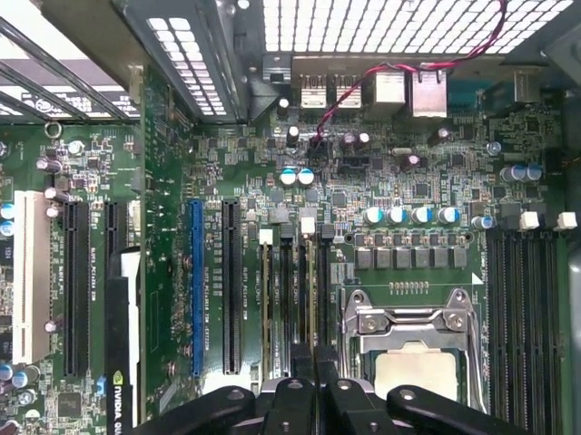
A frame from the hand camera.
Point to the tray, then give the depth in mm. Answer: No tray in view.
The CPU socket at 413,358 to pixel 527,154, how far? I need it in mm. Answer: Around 131 millimeters.
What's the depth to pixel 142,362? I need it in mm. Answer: Around 122 millimeters.
